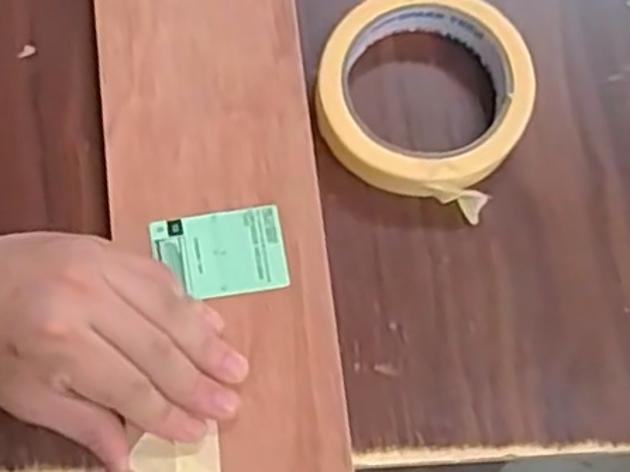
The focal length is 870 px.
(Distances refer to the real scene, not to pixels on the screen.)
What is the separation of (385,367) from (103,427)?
0.13 meters

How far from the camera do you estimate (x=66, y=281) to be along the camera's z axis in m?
0.33

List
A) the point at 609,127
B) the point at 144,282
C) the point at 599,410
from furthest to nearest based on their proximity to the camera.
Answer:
1. the point at 609,127
2. the point at 599,410
3. the point at 144,282

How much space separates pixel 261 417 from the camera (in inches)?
14.88

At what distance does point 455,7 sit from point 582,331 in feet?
0.54

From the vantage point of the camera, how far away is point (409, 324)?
41.6 centimetres

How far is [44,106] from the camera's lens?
1.421 ft

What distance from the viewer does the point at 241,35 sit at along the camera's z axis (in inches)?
16.91

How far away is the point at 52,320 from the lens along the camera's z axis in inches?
12.82

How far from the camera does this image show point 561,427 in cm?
40.5

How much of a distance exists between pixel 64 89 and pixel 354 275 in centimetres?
17.2

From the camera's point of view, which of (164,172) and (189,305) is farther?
(164,172)

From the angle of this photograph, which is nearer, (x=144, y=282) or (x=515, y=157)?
(x=144, y=282)

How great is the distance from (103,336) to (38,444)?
0.274 feet

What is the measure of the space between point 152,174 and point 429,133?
0.478 ft

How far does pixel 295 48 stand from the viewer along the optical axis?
0.43 metres

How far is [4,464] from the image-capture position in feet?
1.24

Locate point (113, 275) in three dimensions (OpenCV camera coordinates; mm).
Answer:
(-83, 16, 349)

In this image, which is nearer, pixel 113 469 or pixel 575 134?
pixel 113 469

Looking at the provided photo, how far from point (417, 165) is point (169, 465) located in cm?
18.0

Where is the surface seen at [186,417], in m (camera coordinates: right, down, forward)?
(-0.055, 0.078, 0.365)

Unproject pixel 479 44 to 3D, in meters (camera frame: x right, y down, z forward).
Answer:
(0.080, -0.093, 0.454)

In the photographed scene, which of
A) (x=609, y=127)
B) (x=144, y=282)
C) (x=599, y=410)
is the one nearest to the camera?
(x=144, y=282)
